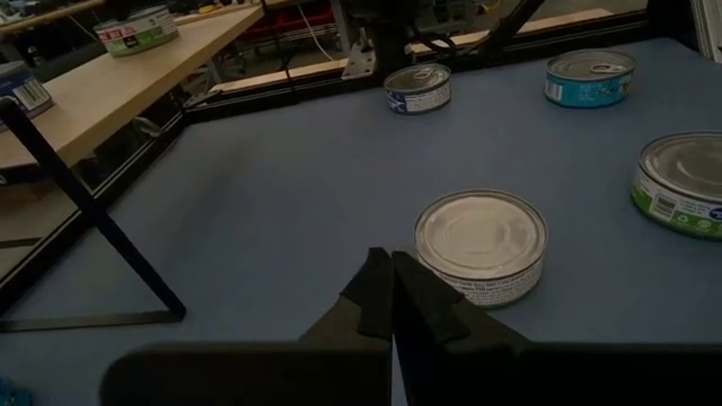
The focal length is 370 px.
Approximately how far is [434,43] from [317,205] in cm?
36.0

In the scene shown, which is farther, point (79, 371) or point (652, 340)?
point (79, 371)

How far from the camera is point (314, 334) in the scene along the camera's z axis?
0.06 meters

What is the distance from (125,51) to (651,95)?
23.35 inches

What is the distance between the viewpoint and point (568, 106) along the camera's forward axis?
1.305 ft

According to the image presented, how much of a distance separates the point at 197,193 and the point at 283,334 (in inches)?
9.81

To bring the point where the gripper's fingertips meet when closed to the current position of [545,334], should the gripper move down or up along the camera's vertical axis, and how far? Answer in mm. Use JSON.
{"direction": "down", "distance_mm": 56}

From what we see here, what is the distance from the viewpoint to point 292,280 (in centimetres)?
28.9

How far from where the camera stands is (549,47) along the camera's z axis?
50.9 centimetres

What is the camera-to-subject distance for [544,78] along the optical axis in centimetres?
46.5

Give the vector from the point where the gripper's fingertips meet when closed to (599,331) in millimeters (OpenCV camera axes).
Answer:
(124, 52, 96)

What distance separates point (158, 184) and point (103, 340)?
23.9cm

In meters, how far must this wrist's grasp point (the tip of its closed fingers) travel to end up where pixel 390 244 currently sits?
0.19

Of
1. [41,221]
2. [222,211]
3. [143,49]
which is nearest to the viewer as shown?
[222,211]

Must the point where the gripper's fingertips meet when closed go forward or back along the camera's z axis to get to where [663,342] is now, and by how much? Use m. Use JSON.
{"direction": "forward", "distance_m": 0.085}

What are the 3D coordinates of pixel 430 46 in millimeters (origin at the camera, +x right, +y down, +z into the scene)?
(103, -247, 562)

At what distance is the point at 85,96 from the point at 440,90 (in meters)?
0.36

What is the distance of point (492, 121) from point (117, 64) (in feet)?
1.36

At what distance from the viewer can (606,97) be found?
1.231ft

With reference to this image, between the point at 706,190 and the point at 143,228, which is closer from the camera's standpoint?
the point at 706,190

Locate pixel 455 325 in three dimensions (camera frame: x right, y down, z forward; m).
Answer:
(0.016, 0.021, 0.064)

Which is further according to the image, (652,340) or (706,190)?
(706,190)

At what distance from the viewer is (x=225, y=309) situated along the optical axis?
11.04 inches

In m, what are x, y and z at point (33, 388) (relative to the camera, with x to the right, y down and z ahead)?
(-0.239, 0.132, 0.262)

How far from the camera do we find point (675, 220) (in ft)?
0.79

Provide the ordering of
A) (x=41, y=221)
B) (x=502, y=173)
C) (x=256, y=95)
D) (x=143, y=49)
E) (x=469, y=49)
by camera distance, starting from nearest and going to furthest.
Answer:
1. (x=502, y=173)
2. (x=143, y=49)
3. (x=469, y=49)
4. (x=256, y=95)
5. (x=41, y=221)

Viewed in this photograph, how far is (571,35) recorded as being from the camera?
20.11 inches
